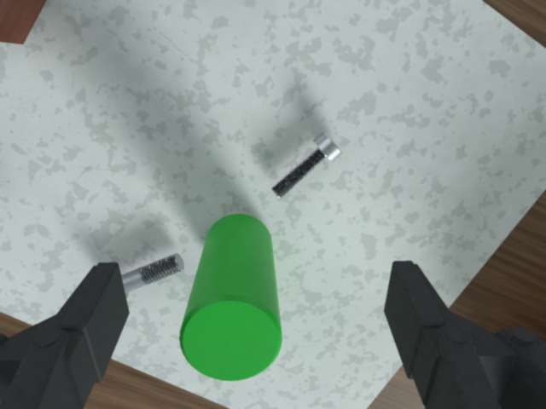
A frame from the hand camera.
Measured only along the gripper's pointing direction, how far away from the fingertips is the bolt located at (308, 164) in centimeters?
The bolt located at (308, 164) is 4.7 cm ahead.

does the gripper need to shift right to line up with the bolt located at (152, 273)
nope

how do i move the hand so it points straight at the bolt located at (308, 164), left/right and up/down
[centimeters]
Jog 1.9 cm to the right and 2.0 cm up.

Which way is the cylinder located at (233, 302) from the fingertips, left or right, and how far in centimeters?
Estimate: 0.6 cm to the left.

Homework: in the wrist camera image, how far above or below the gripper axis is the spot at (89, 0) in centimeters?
7.5 cm up in the tool frame.

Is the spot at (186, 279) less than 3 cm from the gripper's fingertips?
nope

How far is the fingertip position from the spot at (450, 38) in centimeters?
11.4 cm.

